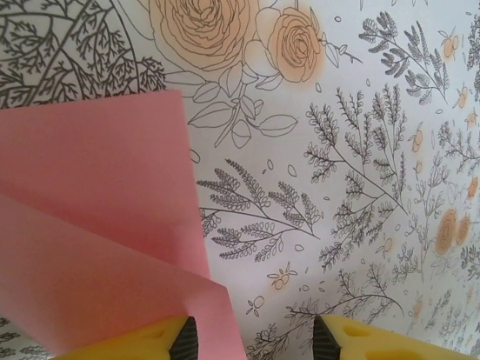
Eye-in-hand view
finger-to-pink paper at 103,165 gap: 61 mm
